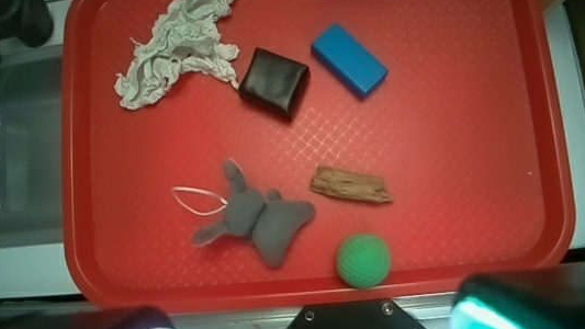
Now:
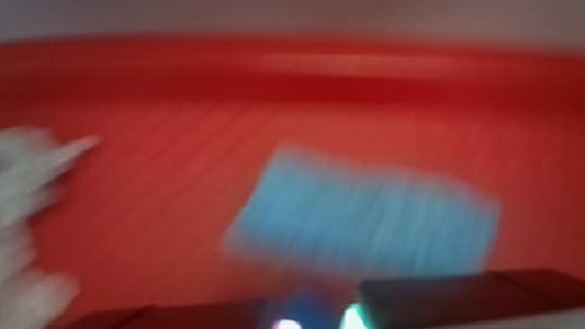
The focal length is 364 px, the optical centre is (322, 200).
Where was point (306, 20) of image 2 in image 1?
out of view
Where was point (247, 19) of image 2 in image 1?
out of view
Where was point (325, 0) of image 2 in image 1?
out of view
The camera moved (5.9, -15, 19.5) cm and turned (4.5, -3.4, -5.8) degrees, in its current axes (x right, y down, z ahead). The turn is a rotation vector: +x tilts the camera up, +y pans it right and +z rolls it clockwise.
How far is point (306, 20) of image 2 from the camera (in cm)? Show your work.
Match in image 1: out of view, so can't triangulate
Depth ~ 13.7 cm
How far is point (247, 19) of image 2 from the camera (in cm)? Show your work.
Match in image 1: out of view, so can't triangulate
Depth ~ 13.8 cm
